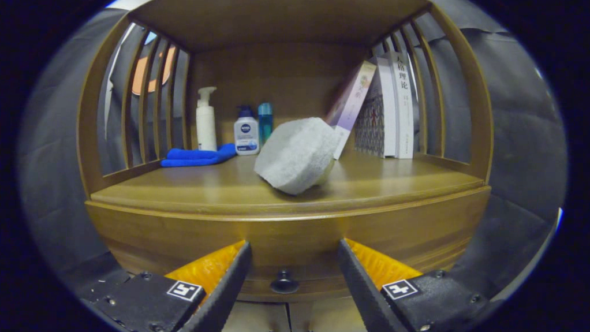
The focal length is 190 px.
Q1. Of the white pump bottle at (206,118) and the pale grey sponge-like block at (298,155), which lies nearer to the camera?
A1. the pale grey sponge-like block

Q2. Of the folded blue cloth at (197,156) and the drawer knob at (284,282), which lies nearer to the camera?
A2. the drawer knob

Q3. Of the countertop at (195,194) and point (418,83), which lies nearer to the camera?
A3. the countertop at (195,194)

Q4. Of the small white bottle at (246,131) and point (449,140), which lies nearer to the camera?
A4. point (449,140)

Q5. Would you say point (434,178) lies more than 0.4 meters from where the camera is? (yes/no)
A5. no

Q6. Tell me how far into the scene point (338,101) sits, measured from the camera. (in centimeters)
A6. 38.3 centimeters

